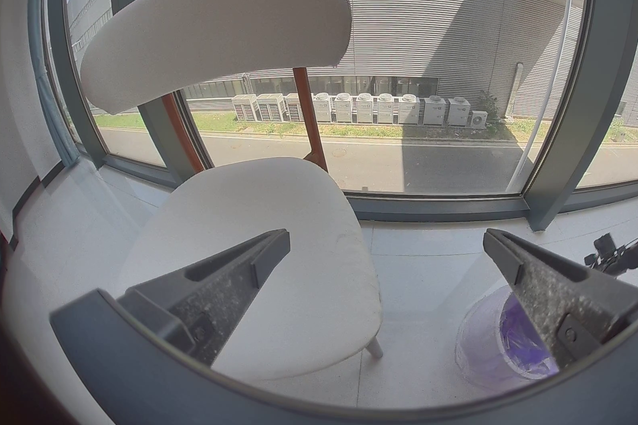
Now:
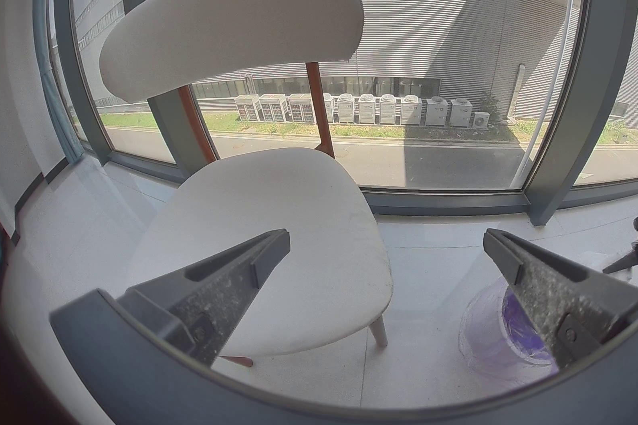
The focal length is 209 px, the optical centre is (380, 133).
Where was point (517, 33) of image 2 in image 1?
[517, 34]
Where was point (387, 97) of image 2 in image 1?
[385, 97]
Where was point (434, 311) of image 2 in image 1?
[431, 320]
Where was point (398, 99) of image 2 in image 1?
[395, 99]
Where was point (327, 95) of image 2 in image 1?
[324, 95]
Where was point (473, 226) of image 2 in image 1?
[471, 232]
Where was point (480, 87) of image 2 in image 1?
[478, 86]
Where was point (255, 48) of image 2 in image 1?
[240, 52]
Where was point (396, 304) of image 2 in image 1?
[392, 315]
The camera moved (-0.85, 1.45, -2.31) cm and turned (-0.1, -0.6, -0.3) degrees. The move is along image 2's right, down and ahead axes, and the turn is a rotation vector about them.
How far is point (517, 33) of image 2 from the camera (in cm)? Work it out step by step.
In image 1: (517, 34)
Lens distortion: too large to triangulate
Depth by eye ≈ 50.4 cm
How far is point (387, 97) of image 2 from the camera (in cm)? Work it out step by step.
In image 1: (385, 97)
Lens distortion: small
Corrected for the turn = (385, 97) rotated by (0.1, 0.6, 0.3) degrees = (387, 97)
Shift in x = 387 - 387 = 0 px, too small to triangulate
Depth by eye ≈ 64.4 cm
